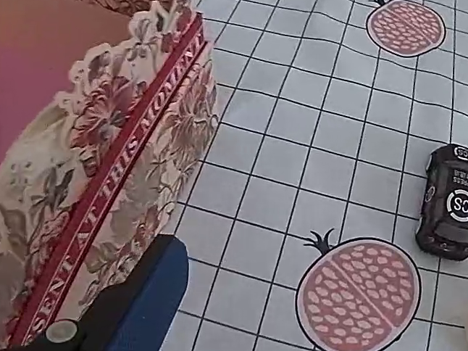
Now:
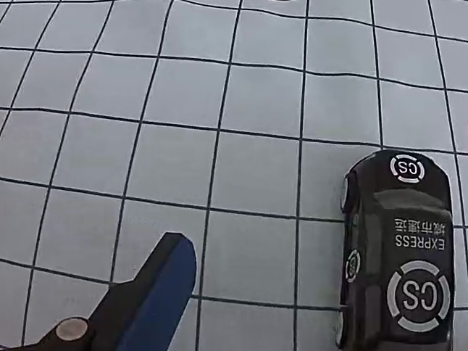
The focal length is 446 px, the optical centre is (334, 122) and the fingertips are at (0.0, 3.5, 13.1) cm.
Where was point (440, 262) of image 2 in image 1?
out of view
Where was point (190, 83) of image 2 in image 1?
[349, 94]
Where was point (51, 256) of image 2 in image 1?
[262, 170]
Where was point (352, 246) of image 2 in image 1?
[430, 186]
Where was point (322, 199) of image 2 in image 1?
[417, 165]
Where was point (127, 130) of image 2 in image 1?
[313, 113]
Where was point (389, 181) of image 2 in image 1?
[453, 157]
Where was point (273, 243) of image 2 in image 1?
[388, 182]
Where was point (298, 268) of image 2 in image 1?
[400, 196]
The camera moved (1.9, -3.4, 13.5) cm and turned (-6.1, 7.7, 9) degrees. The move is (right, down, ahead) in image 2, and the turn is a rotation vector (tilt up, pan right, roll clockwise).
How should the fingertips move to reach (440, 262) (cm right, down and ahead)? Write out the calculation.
In image 1: out of view, so can't triangulate
Depth by eye ≈ 11.4 cm
Right of the camera ≈ 2.8 cm
Down from the camera ≈ 3.8 cm
Offset = (right, down, depth) - fingertips = (2.8, 3.8, 11.4) - (0.0, 3.5, 13.1) = (2.8, 0.3, -1.7) cm
Between the fingers? maybe
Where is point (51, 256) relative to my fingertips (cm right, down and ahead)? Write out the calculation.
In image 1: (262, 170)
Lens distortion: too large to triangulate
Depth by eye ≈ 12.0 cm
Right of the camera ≈ -9.3 cm
Down from the camera ≈ 4.4 cm
Offset = (right, down, depth) - fingertips = (-9.3, 4.4, 12.0) - (0.0, 3.5, 13.1) = (-9.3, 0.9, -1.1) cm
Between the fingers? no
